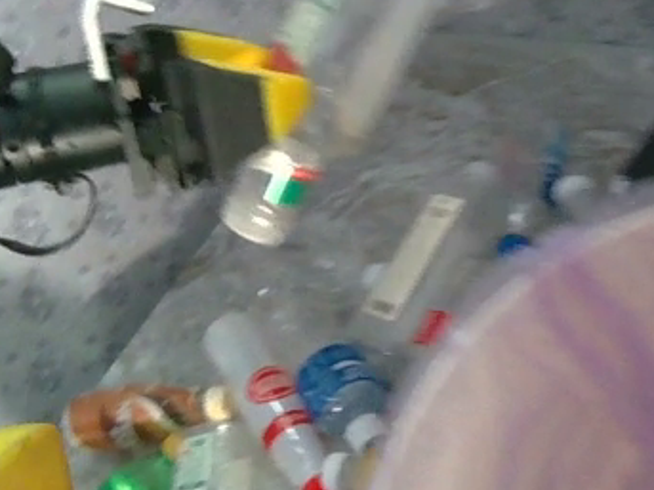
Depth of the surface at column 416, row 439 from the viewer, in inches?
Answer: 10.7
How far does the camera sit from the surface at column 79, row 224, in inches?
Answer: 33.0
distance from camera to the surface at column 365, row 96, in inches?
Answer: 16.4
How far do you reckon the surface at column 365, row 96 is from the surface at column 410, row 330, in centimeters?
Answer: 30.7
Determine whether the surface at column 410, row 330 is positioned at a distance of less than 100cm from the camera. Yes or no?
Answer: Yes
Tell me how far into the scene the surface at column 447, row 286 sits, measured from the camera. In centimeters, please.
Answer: 67.9
